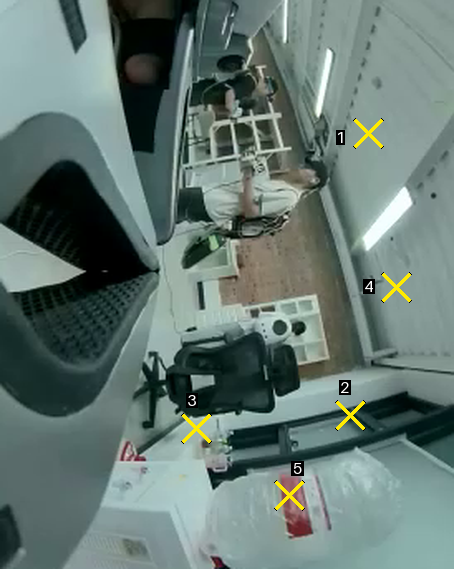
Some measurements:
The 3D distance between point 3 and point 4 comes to 9.6 ft.
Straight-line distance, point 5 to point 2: 7.9 ft.
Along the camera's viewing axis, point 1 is 8.6 ft out.
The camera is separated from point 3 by 7.1 ft.
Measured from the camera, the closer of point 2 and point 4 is point 2.
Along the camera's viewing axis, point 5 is 1.6 ft out.
